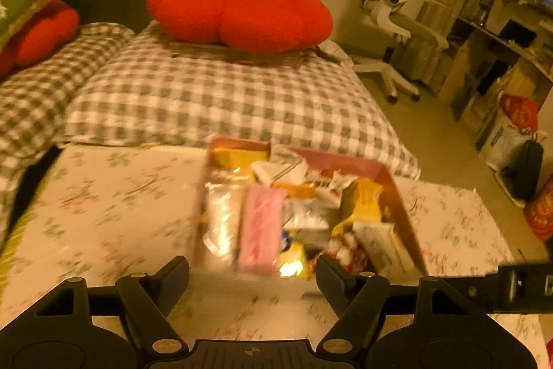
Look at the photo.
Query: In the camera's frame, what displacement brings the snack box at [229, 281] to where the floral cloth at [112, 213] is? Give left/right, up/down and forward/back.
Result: 14.2 centimeters to the left, then 5.6 centimeters up, then 5.8 centimeters forward
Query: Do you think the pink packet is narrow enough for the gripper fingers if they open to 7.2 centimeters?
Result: yep
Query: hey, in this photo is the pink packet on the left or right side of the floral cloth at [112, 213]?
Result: right
